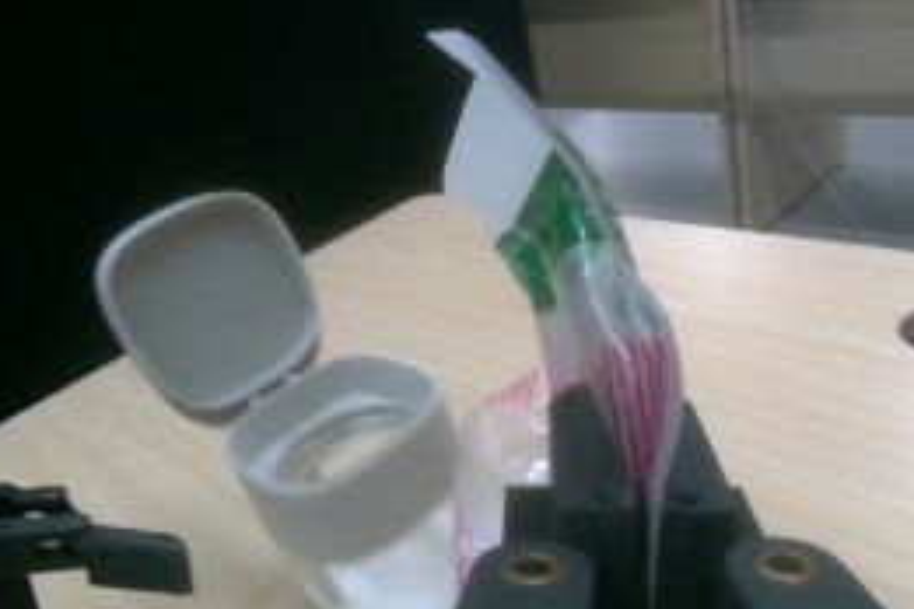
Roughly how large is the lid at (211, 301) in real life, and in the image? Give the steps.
Actual size ≈ 8.0 cm
Opposite edges: (164, 208), (257, 393)
Size in the image = sqrt((257 - 164)^2 + (393 - 208)^2) = 207 px
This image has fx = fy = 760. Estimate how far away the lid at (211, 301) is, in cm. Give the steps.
Distance from the camera = focal length * actual size / size in the image = 760 * 8.0 / 207 = 29.4 cm
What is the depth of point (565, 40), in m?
1.964
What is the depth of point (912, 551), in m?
0.304
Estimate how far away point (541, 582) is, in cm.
6.8
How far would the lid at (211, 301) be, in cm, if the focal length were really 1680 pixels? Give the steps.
Distance from the camera = focal length * actual size / size in the image = 1680 * 8.0 / 207 = 64.9 cm
